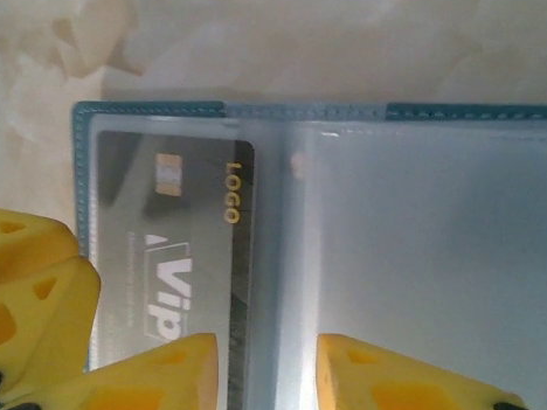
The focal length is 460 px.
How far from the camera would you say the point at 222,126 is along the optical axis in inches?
4.66

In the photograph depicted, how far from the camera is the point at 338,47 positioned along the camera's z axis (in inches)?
4.28

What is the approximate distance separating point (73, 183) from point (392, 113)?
0.373 ft

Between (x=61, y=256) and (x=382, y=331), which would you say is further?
(x=61, y=256)

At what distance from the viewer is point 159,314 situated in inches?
5.21

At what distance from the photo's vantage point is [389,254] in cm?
10.0

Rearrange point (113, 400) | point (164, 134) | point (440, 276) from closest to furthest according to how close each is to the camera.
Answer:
1. point (113, 400)
2. point (440, 276)
3. point (164, 134)

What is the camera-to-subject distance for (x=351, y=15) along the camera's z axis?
0.349ft

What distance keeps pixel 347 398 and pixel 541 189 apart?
53 mm

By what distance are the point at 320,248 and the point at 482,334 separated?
0.123ft

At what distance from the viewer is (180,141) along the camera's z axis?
12.2 cm

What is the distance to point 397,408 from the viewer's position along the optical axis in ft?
0.24

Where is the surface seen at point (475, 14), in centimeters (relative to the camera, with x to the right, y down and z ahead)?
(4.2, -4.0, 9.4)

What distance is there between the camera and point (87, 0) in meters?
0.15

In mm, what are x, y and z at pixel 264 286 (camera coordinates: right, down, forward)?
(-2, 20, 116)

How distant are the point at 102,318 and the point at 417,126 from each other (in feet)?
0.36

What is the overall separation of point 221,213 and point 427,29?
65 mm

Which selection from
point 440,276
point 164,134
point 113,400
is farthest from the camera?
point 164,134

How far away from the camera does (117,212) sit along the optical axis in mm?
135

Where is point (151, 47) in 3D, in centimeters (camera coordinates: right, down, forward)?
(-3.7, -4.7, 13.5)

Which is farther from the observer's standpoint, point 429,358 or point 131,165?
point 131,165

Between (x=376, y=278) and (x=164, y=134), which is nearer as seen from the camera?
(x=376, y=278)
